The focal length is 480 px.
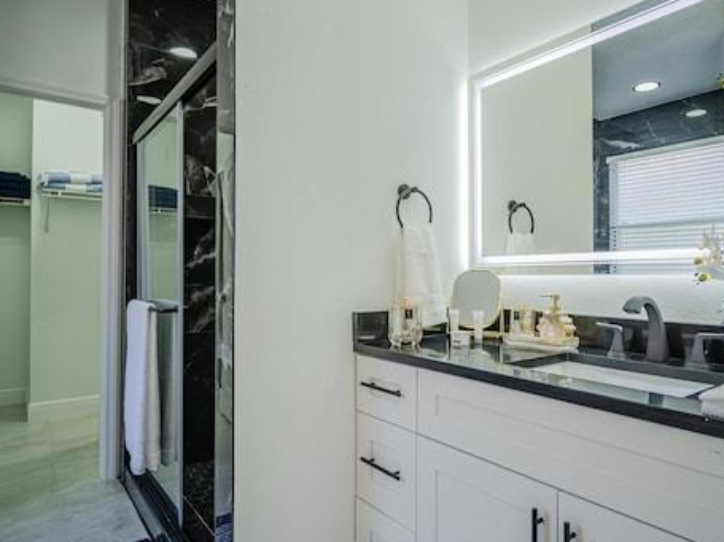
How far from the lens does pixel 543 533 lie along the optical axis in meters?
1.09

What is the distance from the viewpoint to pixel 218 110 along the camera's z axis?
145cm

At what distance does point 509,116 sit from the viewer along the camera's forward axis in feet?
6.14

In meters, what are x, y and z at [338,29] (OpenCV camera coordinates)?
(-0.08, -0.83, 1.63)

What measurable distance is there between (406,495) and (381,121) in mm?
1246

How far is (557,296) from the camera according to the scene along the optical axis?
1.62m

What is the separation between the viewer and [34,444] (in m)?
3.26

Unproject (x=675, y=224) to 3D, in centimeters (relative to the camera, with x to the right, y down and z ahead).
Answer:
(95, -14, 140)

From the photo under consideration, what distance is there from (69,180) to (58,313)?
1.06 meters

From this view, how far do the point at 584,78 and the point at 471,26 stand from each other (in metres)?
0.60

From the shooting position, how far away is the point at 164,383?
2.05 m

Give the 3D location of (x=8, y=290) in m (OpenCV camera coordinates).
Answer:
(-2.85, 0.15, 4.07)

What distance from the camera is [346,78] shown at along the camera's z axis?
1.64 meters

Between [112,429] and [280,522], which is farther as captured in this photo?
[112,429]

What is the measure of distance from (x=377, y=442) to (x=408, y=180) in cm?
94

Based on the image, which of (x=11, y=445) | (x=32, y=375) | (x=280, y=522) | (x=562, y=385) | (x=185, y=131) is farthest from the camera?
(x=32, y=375)

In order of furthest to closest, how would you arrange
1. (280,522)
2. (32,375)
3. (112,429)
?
(32,375)
(112,429)
(280,522)

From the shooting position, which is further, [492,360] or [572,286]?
[572,286]

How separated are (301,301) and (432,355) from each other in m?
0.44

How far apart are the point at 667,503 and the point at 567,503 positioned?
216 mm

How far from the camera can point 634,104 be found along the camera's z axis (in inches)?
59.4

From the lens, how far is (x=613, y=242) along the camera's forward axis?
1.56 meters

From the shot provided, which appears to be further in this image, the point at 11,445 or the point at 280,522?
the point at 11,445
